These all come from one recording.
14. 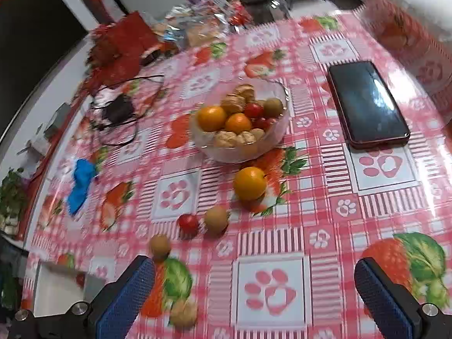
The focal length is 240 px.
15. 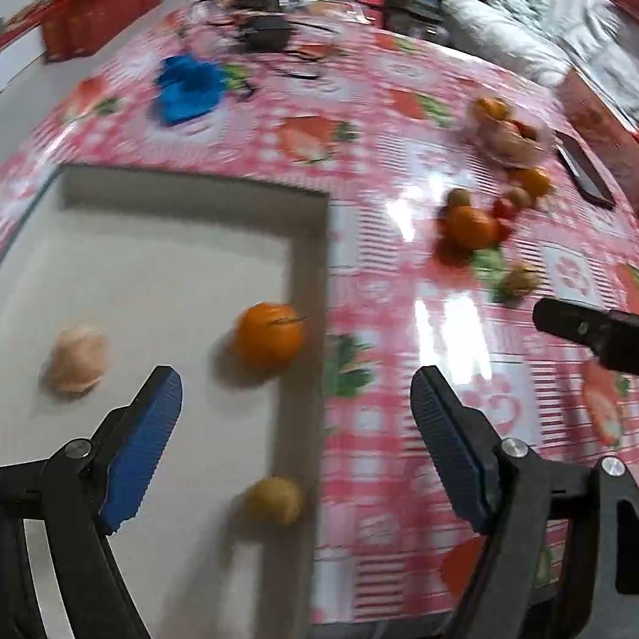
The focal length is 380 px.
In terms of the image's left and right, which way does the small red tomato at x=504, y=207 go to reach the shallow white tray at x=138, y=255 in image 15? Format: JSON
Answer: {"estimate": "left"}
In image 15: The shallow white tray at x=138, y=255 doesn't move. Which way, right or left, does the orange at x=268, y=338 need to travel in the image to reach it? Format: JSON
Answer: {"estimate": "left"}
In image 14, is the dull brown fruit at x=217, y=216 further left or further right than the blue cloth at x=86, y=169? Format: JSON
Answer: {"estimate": "right"}
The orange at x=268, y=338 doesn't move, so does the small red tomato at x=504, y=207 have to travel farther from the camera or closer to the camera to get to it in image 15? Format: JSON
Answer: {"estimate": "closer"}
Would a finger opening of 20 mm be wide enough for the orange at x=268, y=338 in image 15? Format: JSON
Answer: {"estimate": false}
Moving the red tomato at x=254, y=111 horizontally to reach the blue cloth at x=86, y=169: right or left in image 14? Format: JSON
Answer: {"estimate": "left"}
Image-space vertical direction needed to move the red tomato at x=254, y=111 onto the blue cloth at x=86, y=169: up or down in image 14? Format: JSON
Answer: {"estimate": "down"}
